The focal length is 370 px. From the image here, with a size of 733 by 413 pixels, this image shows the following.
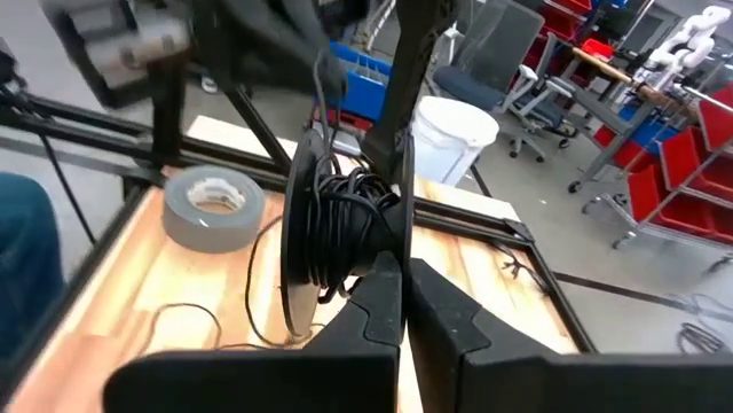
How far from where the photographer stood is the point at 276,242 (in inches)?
22.24

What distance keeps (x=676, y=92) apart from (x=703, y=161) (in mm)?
721

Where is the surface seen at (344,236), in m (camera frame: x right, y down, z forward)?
(-0.008, 0.010, 0.124)

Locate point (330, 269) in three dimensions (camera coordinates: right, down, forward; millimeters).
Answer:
(-13, 20, 125)

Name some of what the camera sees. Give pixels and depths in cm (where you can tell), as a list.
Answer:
- small round black disc (296, 230): 11.7 cm
- grey tape roll (212, 205)

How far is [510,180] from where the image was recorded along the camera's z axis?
3.079 metres

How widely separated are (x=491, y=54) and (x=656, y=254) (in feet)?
6.929

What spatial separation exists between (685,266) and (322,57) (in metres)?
3.930

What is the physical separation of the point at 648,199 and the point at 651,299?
2.573 ft

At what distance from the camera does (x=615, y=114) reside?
3.268m

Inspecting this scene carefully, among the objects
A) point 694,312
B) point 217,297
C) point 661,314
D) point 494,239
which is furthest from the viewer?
point 694,312

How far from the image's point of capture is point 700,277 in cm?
297.6

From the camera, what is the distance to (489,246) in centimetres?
76.8

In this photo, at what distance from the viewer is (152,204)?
1.751ft

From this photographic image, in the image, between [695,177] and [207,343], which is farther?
[695,177]

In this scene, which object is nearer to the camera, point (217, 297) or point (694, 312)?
point (217, 297)

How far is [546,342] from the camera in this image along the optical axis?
0.610m

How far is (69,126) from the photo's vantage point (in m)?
0.571
